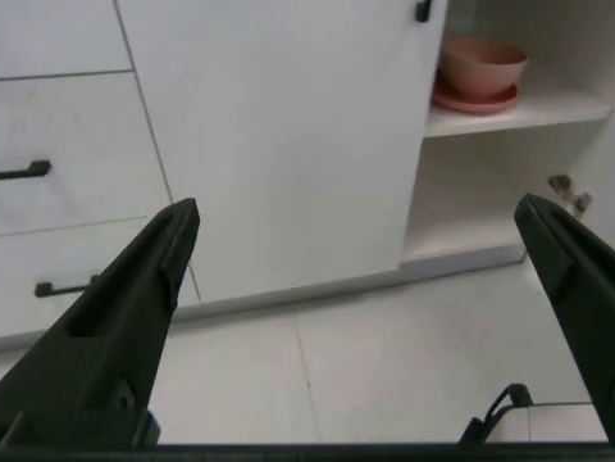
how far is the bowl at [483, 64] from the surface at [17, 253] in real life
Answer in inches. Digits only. 29.9
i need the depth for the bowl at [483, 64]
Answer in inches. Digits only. 25.6
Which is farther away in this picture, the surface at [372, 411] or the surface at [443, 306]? surface at [443, 306]
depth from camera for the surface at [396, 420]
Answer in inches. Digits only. 27.5
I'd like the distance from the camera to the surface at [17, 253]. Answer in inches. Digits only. 24.7
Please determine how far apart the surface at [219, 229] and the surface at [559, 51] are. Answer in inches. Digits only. 28.6
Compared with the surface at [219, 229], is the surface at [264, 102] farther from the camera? no
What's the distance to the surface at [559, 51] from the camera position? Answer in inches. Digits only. 31.1
